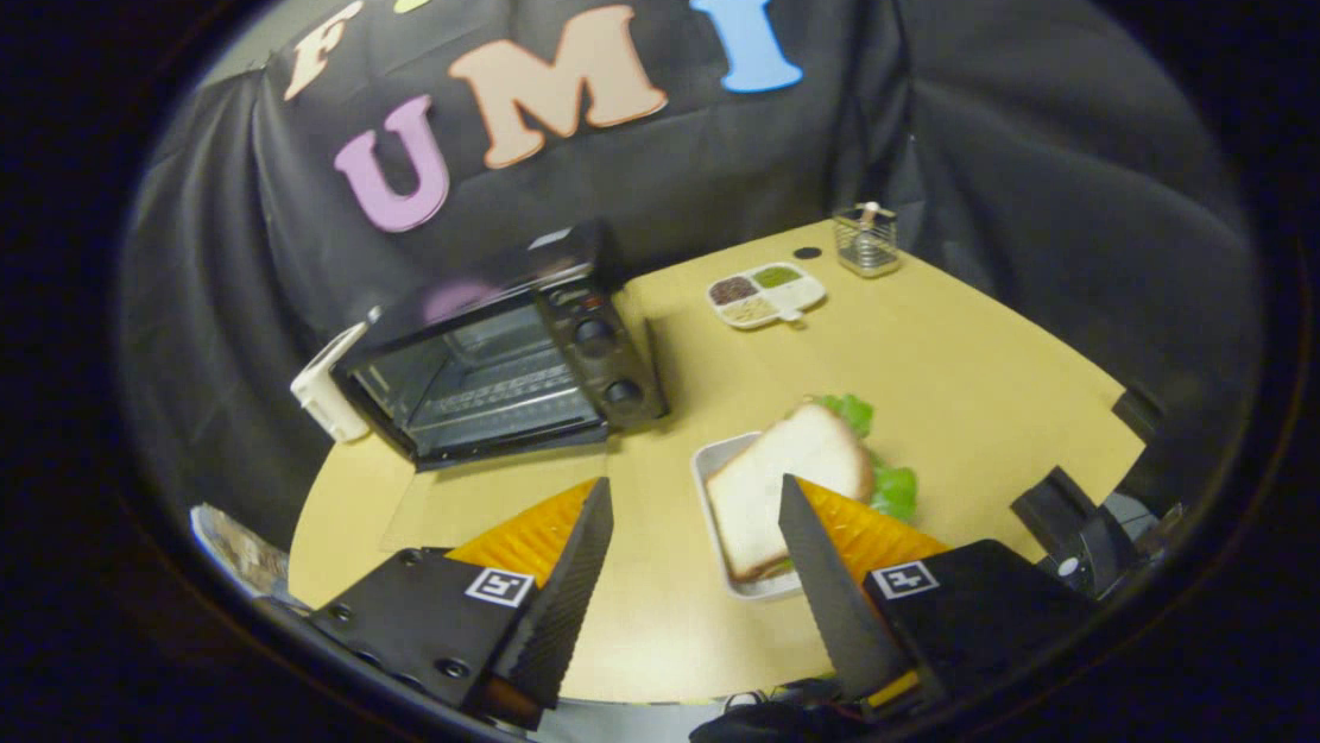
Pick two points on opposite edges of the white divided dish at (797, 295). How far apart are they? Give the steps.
Actual size ≈ 15.7 cm
Edges: (711, 306), (819, 282)
Size in the image = √((819 − 711)² + (306 − 282)²) = 111 px
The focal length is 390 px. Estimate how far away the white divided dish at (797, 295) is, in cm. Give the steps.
Depth = focal length × actual size ÷ size in the image = 390 × 15.7 ÷ 111 = 55.2 cm
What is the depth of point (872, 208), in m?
0.507
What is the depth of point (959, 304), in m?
0.427
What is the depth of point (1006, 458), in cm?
22.7
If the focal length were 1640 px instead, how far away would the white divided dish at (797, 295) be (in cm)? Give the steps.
Depth = focal length × actual size ÷ size in the image = 1640 × 15.7 ÷ 111 = 232.0 cm
